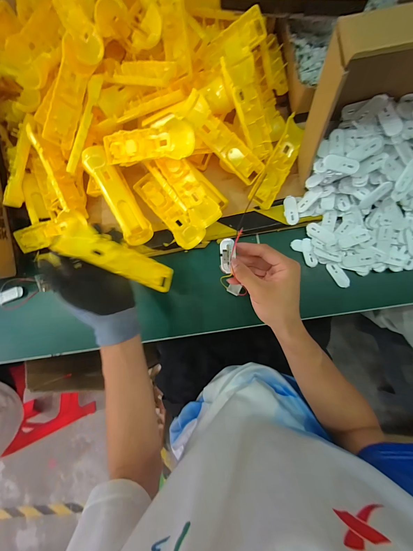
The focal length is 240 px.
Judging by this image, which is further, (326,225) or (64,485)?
(64,485)

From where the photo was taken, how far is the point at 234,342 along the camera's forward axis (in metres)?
0.54

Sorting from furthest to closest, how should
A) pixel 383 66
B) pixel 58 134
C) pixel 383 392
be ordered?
pixel 383 392 > pixel 58 134 > pixel 383 66

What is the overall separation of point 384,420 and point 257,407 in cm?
98.6

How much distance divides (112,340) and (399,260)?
0.46 m

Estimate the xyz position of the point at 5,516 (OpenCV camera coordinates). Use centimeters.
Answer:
(-101.4, 121.6, 118.9)

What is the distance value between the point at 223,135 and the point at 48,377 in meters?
0.80

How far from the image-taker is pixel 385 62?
302mm

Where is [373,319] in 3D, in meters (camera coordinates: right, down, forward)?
(0.502, 0.133, 0.710)

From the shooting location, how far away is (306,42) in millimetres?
393

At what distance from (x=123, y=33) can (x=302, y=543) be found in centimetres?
69.7

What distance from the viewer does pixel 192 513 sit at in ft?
0.75

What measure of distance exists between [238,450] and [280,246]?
0.31m

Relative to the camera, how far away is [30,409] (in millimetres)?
1200

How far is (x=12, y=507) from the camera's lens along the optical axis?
1.19 metres

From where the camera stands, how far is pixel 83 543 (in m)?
0.25

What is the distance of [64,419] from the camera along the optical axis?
3.169ft

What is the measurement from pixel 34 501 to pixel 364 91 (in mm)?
1966

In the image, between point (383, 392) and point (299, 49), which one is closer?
point (299, 49)

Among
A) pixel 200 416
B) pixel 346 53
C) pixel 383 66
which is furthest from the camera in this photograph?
pixel 200 416

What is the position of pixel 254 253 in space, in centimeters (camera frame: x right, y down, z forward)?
(6.3, -2.8, 30.7)

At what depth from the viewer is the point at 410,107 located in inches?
12.20
